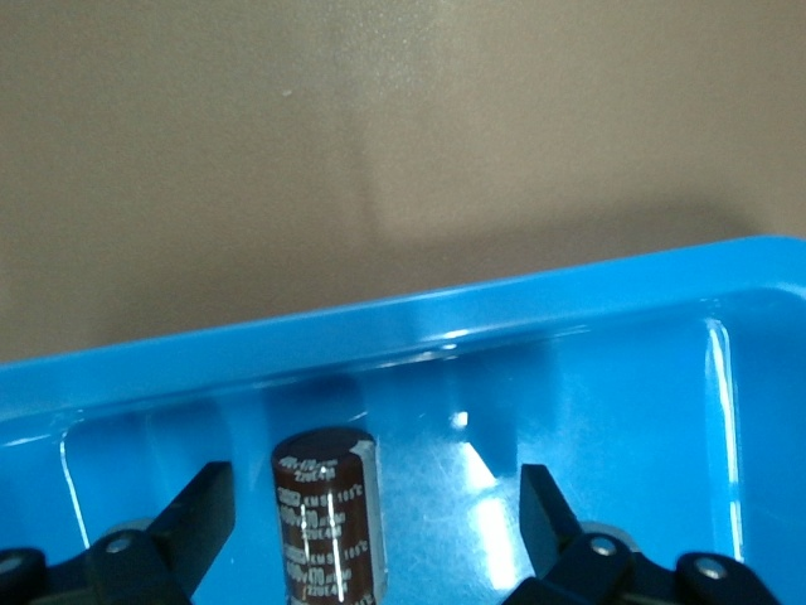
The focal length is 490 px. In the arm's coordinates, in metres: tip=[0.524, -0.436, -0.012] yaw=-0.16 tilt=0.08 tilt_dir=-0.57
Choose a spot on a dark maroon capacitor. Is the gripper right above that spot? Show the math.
Dark maroon capacitor: pixel (325, 466)
Spot straight below the gripper: (376, 492)
Offset right in the image: about -0.013 m
Offset up in the image: about 0.024 m
Image right, in the arm's axes = (cos(yaw), sin(yaw)) = (cos(-0.16), sin(-0.16)) = (0.987, -0.159)
Image up, in the arm's axes = (-sin(yaw), cos(yaw)) = (0.159, 0.987)
Move = offset right * image right + offset up * image up = -0.013 * (0.987, -0.159) + 0.024 * (0.159, 0.987) = (-0.009, 0.026) m
New position = tip + move = (0.524, -0.436) + (-0.009, 0.026) = (0.515, -0.410) m
Distance to move = sqrt((-0.009)^2 + 0.026^2) = 0.028 m
Lined up (within 0.02 m)? 0.028 >= 0.02, so no
